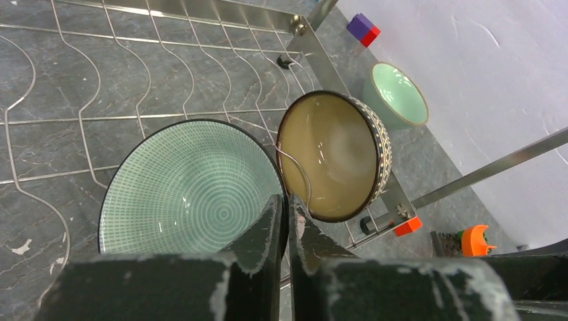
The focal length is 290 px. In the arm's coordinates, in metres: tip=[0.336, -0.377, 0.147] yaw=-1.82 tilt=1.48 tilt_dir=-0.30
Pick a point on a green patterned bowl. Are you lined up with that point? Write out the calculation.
Green patterned bowl: at (187, 194)
Going straight down, the gripper lands at: (210, 259)
Gap right in the image ≈ -0.041 m
Gap up in the image ≈ 0.013 m
Image right, in the arm's axes = (cos(yaw), sin(yaw)) = (cos(-1.82), sin(-1.82)) = (-0.247, -0.969)
Image up, in the arm's axes = (-sin(yaw), cos(yaw)) = (0.969, -0.247)
Move = gap right × image right + gap up × image up = -0.041 × (-0.247, -0.969) + 0.013 × (0.969, -0.247) = (0.023, 0.037) m
Target = tip + move = (0.336, -0.377) + (0.023, 0.037) = (0.359, -0.340) m
Distance to move = √(0.023² + 0.037²) = 0.044 m
Lined up (within 0.02 m)? 0.044 ≥ 0.02, so no
